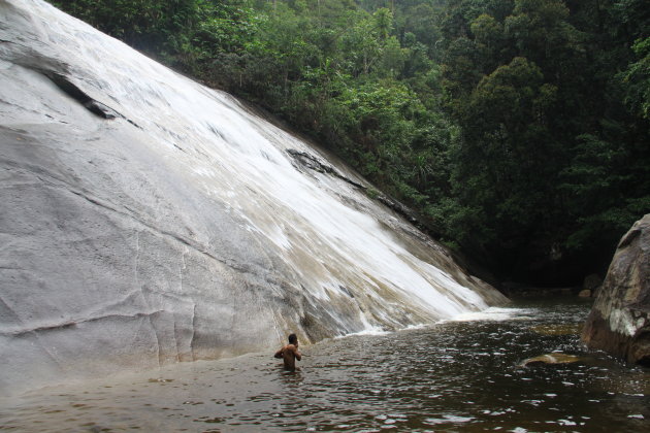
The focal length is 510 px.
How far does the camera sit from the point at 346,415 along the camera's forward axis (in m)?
5.34

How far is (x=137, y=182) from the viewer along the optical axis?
32.6 feet

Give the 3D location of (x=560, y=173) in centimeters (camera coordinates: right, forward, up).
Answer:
(1179, 2550, 214)

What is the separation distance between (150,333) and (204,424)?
2791mm

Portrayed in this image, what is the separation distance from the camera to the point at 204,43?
102 ft

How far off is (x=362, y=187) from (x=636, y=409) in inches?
806

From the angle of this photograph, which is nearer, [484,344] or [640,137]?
[484,344]

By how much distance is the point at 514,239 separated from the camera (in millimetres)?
30578

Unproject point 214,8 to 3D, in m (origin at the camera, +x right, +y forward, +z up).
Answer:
(-7.31, 33.59, 13.70)

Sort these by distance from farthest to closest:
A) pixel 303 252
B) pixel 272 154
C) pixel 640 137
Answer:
1. pixel 640 137
2. pixel 272 154
3. pixel 303 252

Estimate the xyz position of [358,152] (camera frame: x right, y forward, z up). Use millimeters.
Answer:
(2055, 31250, 3953)

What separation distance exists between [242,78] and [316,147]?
19.7 feet

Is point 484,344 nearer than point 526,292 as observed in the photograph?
Yes

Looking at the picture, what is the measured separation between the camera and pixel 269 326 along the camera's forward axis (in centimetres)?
909

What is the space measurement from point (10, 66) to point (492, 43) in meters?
23.9

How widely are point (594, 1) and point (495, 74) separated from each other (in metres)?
7.01

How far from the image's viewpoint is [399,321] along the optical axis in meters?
12.3

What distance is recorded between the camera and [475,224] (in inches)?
1116

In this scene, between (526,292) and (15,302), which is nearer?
(15,302)

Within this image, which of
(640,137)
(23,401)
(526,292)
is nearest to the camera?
(23,401)

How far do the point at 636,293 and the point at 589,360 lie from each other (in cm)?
156

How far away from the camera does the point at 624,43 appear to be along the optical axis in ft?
84.4

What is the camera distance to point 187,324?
793 cm
